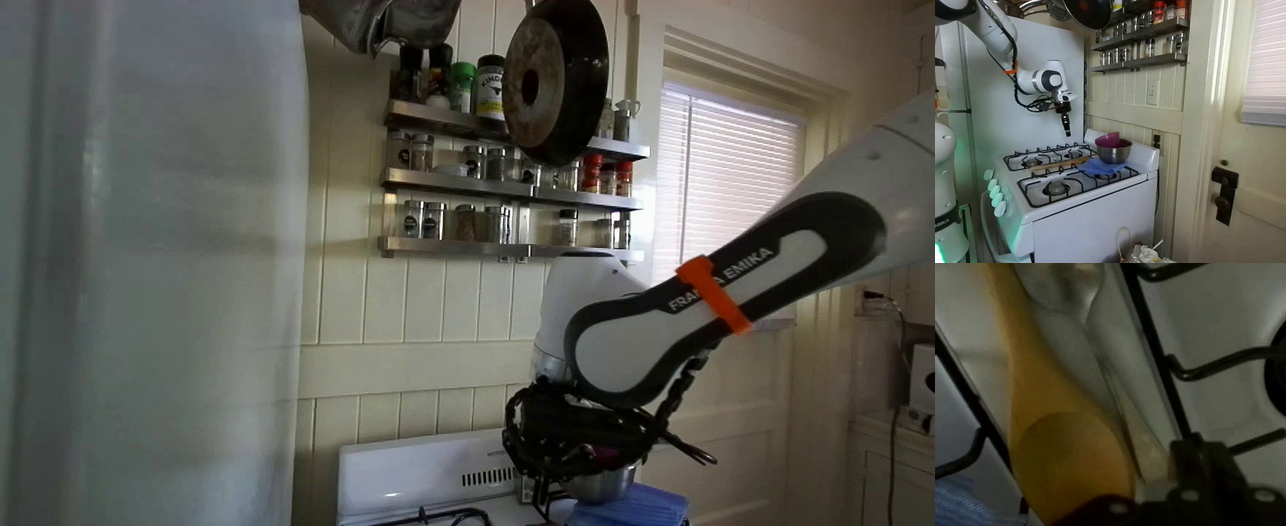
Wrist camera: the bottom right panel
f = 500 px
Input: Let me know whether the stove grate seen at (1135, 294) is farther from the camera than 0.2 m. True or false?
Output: True
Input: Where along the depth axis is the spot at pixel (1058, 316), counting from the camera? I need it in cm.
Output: 25.8 cm
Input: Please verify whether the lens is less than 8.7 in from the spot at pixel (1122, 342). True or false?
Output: False
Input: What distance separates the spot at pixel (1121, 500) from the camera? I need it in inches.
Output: 4.8 in
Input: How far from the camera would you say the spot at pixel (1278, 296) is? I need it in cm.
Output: 31.7 cm
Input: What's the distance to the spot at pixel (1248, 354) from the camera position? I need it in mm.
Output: 277 mm
